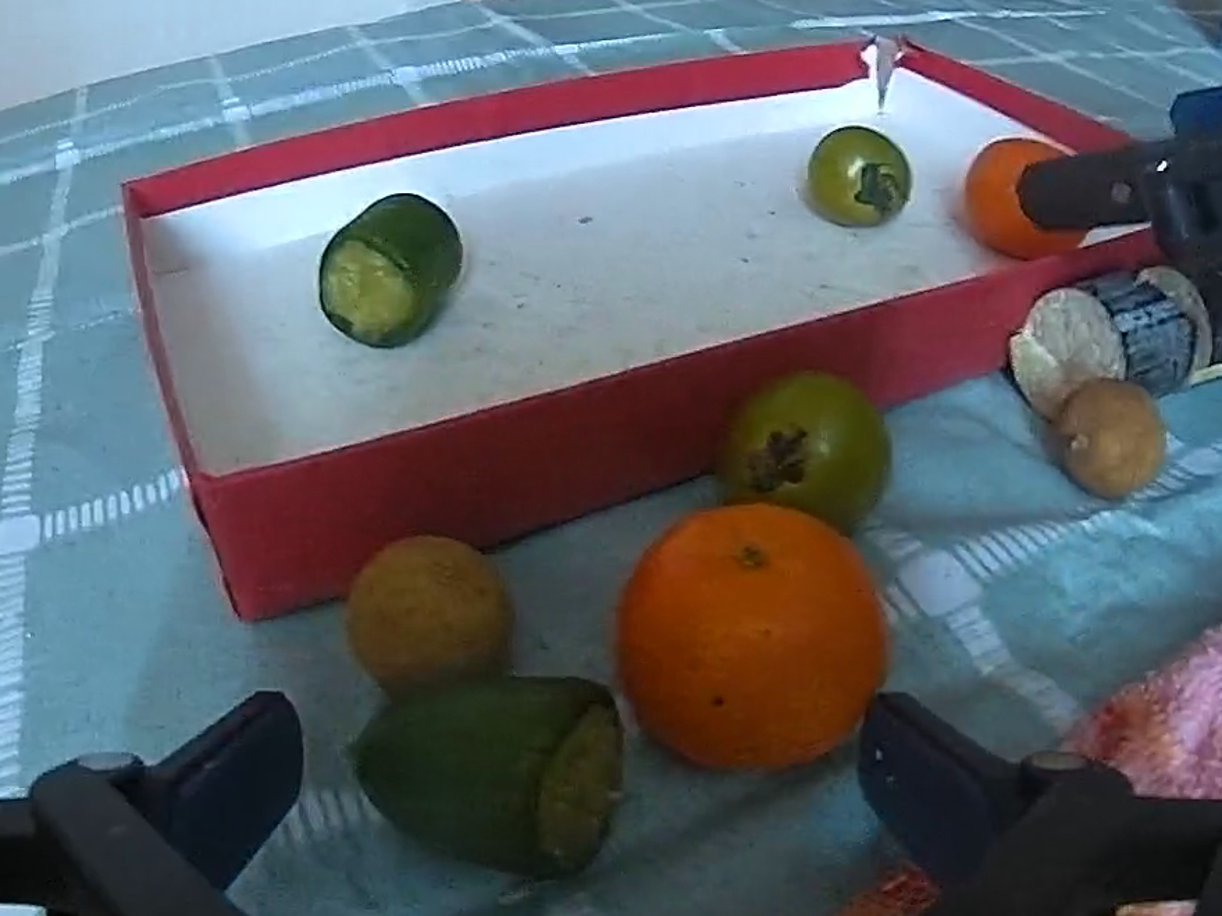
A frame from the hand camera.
Comparing the brown fruit at <1108, 432> with the small orange at <752, 633>, the nearer to the camera is the small orange.
Going straight from the yellowish fruit at <428, 602> to the red box at <637, 213> covers 200 mm.
The estimated depth of the red box at <637, 213> from the camera is 332 mm.
